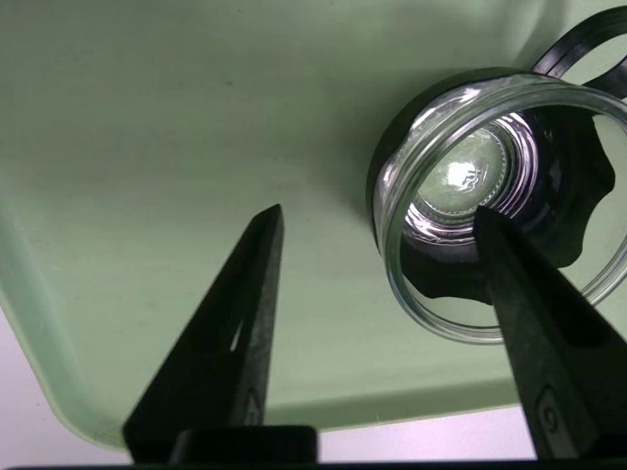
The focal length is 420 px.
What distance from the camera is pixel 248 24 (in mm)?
126

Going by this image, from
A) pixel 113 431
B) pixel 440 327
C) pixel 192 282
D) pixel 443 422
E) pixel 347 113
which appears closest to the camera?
pixel 440 327

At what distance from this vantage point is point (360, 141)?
145mm

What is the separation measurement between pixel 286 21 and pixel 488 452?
0.244m

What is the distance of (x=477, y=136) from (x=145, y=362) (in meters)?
0.159

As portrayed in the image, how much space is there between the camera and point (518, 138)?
137 millimetres

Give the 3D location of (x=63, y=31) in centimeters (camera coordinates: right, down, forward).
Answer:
(-7.1, -5.8, 12.5)

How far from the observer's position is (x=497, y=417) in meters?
0.222

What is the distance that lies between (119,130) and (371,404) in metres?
0.156

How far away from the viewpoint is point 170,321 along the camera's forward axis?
0.173 metres

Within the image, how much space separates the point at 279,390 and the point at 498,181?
130mm

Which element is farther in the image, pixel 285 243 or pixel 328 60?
pixel 285 243

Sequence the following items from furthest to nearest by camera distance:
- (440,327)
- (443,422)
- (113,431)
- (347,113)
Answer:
(443,422)
(113,431)
(347,113)
(440,327)

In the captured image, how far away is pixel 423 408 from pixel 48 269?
0.551ft

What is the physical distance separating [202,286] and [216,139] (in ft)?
0.190

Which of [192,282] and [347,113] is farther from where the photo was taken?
[192,282]

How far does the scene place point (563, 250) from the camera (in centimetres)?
13.5

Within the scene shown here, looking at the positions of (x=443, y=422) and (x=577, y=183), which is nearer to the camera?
(x=577, y=183)

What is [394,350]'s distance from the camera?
0.616ft

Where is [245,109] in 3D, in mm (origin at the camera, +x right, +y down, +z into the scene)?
(-22, -40, 138)

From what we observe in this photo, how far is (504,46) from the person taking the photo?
0.133 metres

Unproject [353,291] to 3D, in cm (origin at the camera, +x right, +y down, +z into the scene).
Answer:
(1.7, 2.3, 17.2)

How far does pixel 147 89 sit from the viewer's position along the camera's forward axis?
0.133 meters
